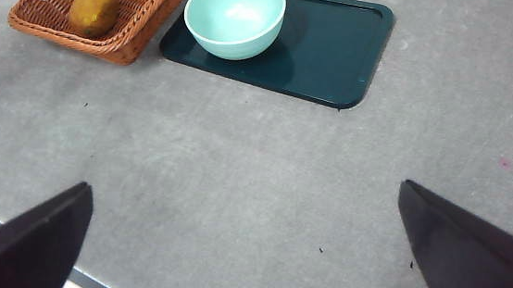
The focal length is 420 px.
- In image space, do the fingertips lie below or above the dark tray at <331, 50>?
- In the picture, the fingertips are below the dark tray at <331, 50>.
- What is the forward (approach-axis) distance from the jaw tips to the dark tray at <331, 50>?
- In the pointing direction, the distance still to close between the jaws and the dark tray at <331, 50> is 14.8 inches.
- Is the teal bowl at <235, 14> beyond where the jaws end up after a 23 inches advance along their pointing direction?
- No
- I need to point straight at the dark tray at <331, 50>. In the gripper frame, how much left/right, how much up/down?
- Aligning the claw with the dark tray at <331, 50> in the end effector's frame takes 4.0 inches to the right and 2.3 inches down.
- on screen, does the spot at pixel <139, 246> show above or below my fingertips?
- The spot at pixel <139, 246> appears below the fingertips in the photo.
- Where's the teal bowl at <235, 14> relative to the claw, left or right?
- Relative to the end effector, the teal bowl at <235, 14> falls on the left.
